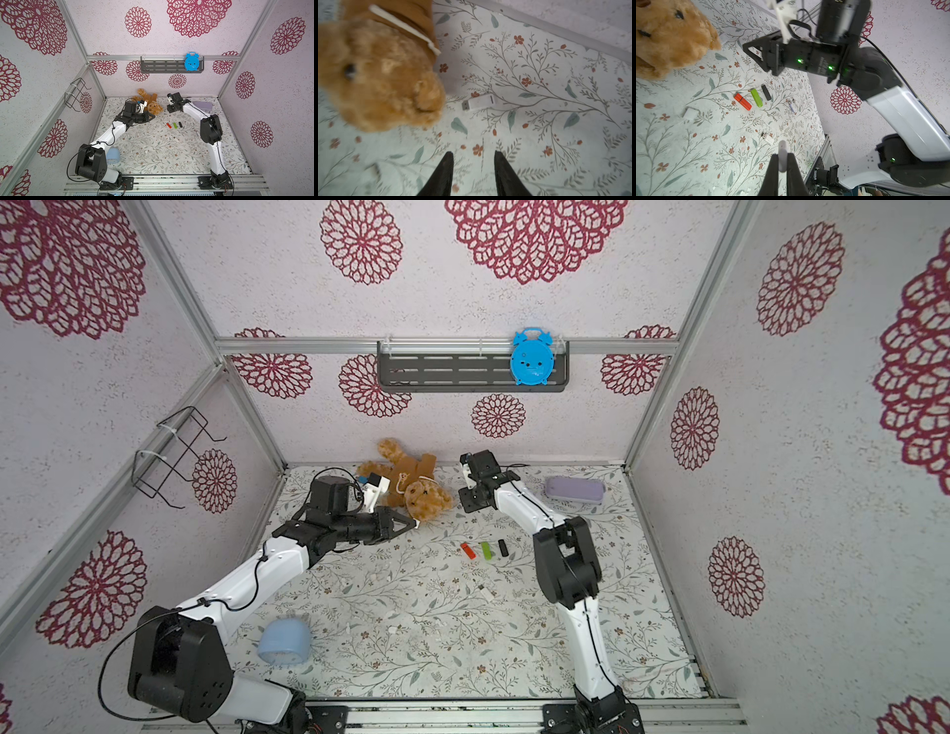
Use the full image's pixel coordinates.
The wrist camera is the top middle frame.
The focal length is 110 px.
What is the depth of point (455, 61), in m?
0.199
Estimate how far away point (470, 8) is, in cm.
21.8
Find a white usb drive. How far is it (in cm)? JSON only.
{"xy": [478, 101], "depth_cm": 17.9}
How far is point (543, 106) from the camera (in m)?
0.181
